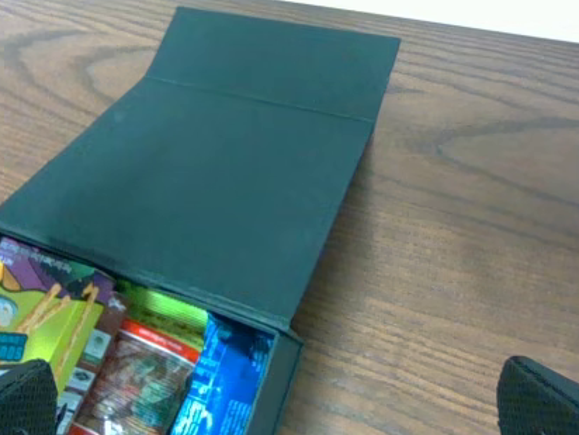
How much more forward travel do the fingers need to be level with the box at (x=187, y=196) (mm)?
200 mm along the approach axis.

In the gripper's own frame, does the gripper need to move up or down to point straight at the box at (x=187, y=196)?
Go down.

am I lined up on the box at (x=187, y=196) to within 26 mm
no

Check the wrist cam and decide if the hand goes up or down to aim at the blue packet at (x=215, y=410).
Nudge it down.

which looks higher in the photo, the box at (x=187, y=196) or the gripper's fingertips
In the photo, the box at (x=187, y=196) appears higher than the gripper's fingertips.

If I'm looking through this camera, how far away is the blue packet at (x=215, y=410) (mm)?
That's 260 mm.

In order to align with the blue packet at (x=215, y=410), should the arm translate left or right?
Looks like left.

